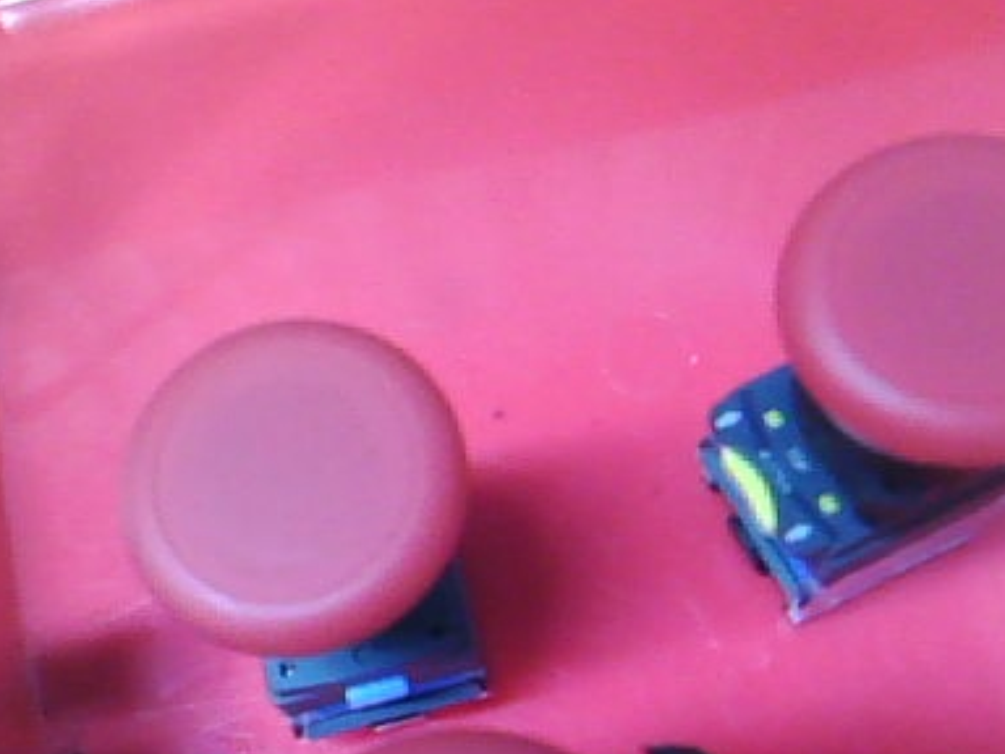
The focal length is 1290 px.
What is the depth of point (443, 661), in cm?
17.5
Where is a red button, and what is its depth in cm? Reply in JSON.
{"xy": [964, 281], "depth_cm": 13.9}
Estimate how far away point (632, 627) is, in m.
0.208
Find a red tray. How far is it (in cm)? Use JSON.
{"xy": [524, 142], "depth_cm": 23.8}
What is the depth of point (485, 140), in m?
0.239
